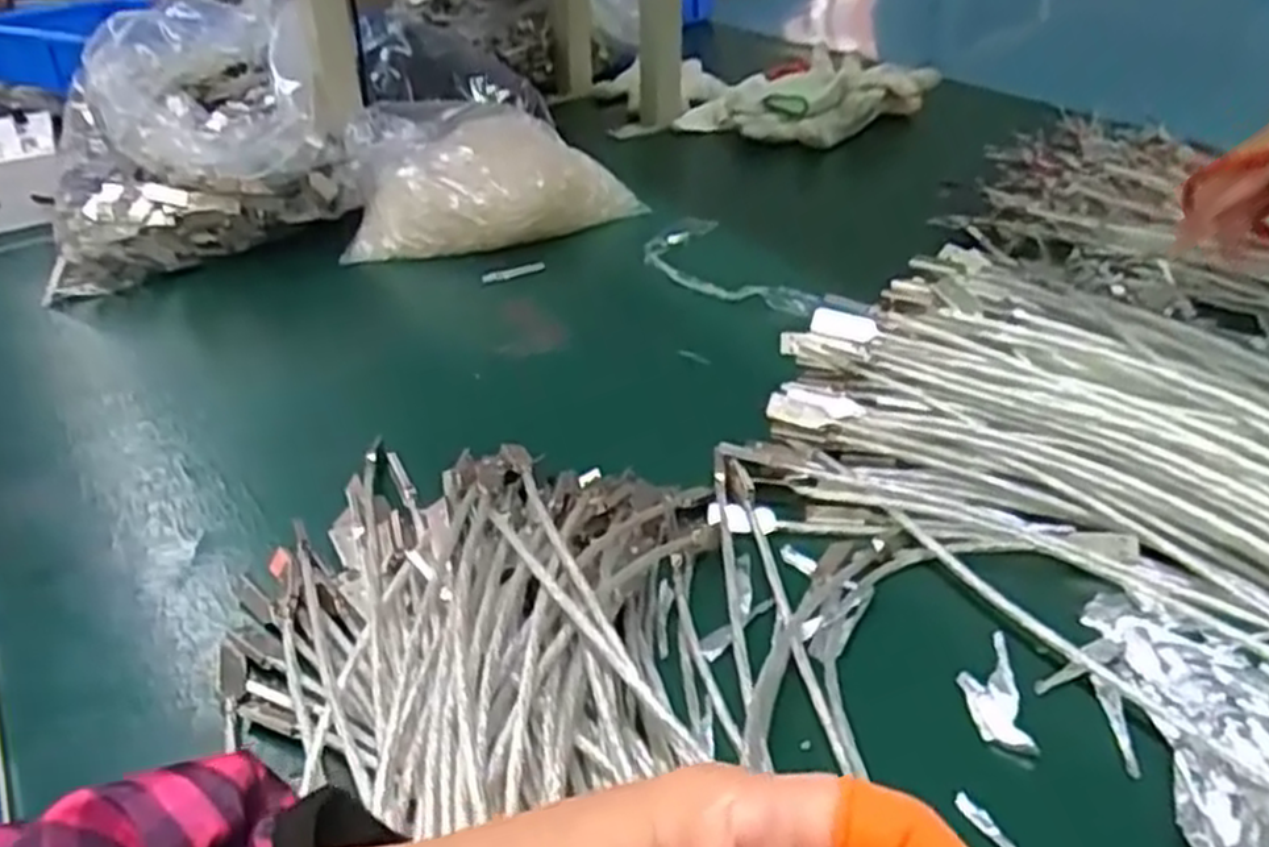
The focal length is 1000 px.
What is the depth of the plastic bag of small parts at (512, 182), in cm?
77.9
